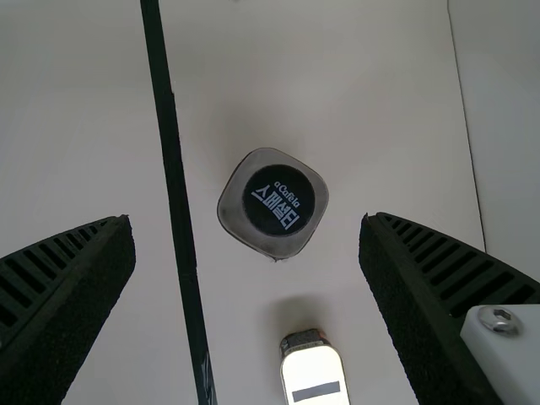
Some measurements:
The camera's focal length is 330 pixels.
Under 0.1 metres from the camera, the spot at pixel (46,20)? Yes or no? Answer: no
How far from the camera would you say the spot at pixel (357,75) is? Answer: Depth: 0.346 metres.
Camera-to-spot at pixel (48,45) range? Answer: Around 0.331 metres.
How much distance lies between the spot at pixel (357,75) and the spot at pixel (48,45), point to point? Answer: Around 0.317 metres, point to point.
